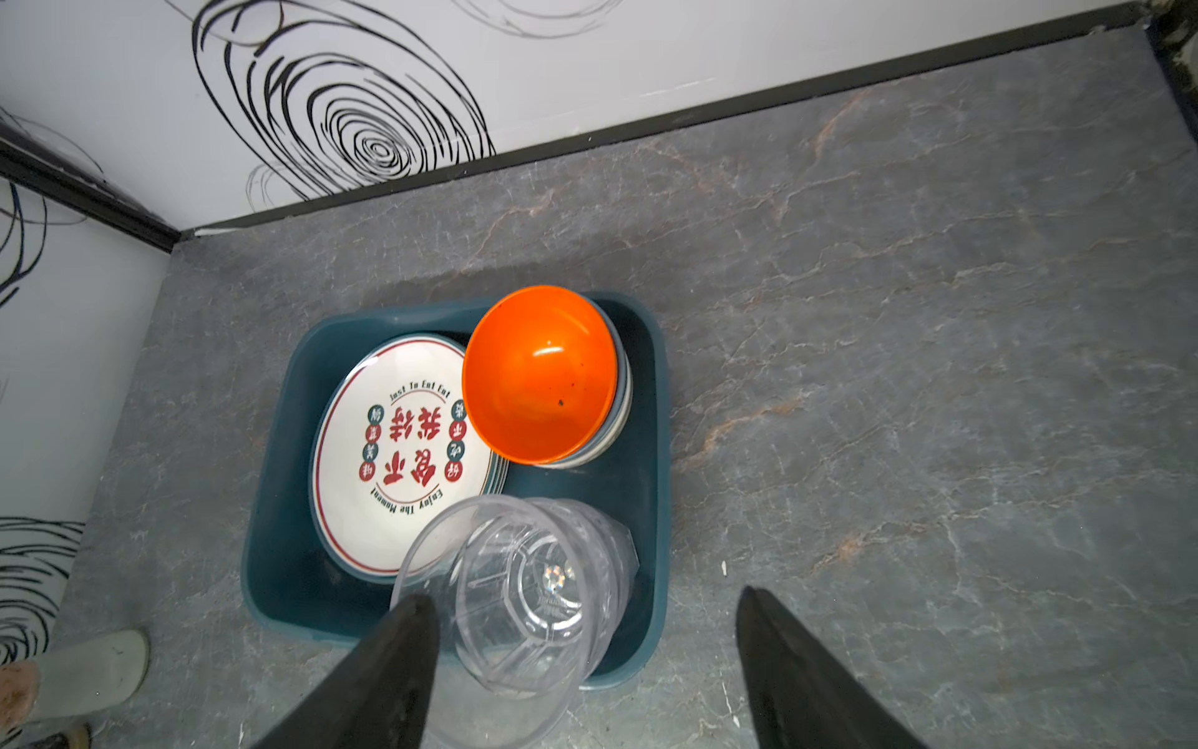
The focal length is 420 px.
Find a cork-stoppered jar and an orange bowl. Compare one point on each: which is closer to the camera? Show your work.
Cork-stoppered jar: pixel (91, 668), depth ≈ 40.7 cm
Orange bowl: pixel (538, 382), depth ≈ 31.6 cm
Compare the depths: 31.6 < 40.7
Answer: orange bowl
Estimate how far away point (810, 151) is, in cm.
37.9
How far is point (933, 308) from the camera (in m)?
0.316
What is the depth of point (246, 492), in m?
0.466
